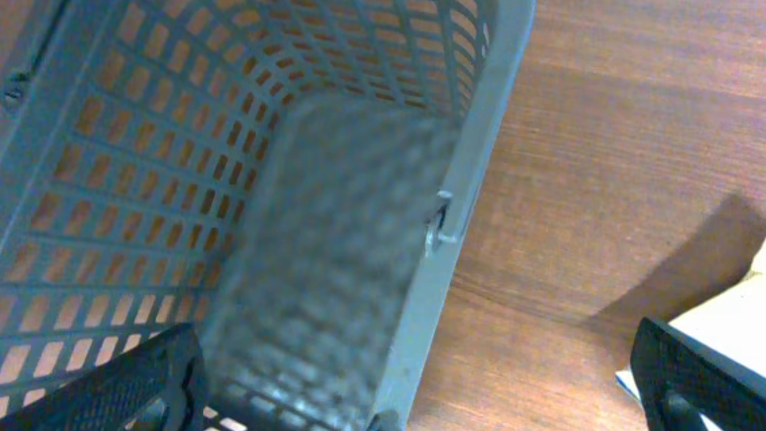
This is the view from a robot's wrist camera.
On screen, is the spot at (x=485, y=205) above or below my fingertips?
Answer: Above
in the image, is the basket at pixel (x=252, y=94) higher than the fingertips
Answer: Yes
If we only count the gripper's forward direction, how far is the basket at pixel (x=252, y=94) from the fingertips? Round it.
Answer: 15 in
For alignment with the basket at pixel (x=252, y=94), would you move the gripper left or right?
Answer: Left
